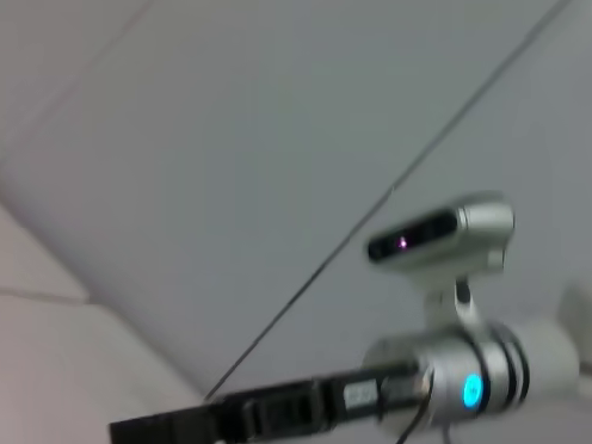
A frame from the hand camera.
Input: From this vantage point, how far off is the spot at (441, 154)?
Output: 77.7 cm.
Input: closer one? the spot at (191, 227) / the spot at (439, 387)
Output: The spot at (439, 387).
Input: I'd like the distance from the camera to the spot at (12, 133).
Output: 85.6 cm.
Input: How far is the spot at (441, 154) away from the spot at (439, 387)?
Output: 41.4 cm.
Input: How far does the camera sit from the spot at (236, 339)?
Output: 79.0 cm.
